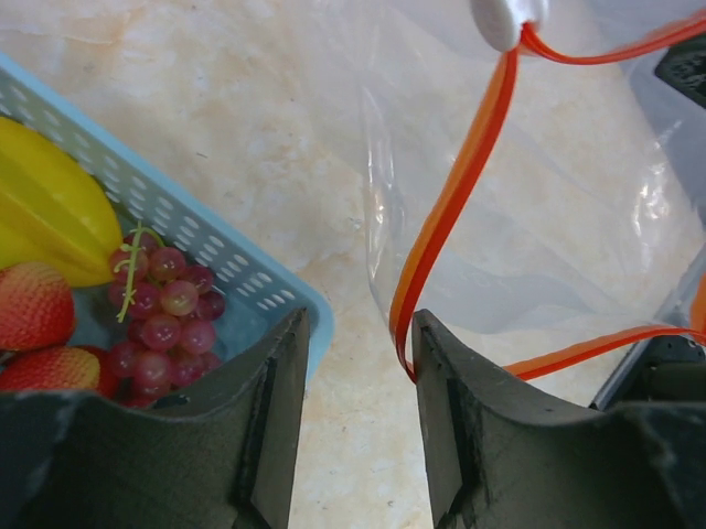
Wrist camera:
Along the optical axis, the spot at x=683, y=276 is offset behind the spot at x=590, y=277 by 7.8cm.
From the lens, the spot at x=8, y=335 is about 16.8cm away.
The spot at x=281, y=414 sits 10.9cm from the camera.
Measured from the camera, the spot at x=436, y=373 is 10.9cm away.
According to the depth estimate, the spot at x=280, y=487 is 10.8cm from the camera.
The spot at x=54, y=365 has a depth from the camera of 17.6cm.
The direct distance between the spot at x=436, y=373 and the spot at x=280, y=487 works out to 4.9cm.
